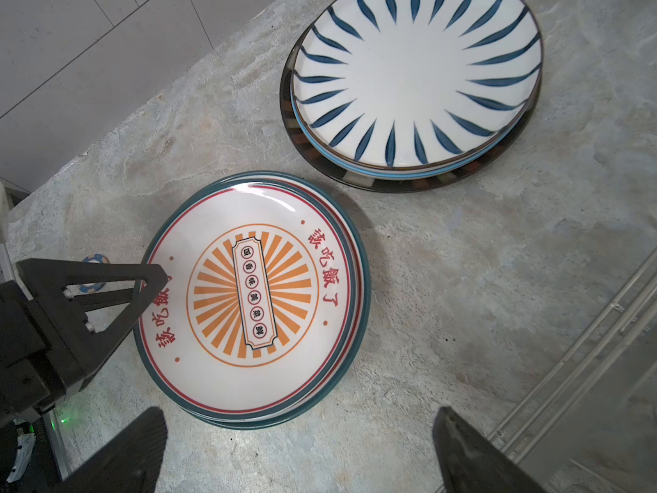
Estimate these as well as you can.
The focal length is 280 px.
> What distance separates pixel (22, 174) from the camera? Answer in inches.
Approx. 13.3 in.
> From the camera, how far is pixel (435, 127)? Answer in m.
Approx. 0.250 m.
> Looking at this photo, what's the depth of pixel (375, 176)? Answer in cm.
Approx. 24.1 cm.
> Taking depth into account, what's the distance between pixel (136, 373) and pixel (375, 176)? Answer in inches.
Approx. 10.7 in.
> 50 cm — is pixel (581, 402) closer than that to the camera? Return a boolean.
True
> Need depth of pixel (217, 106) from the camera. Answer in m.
Approx. 0.327 m.
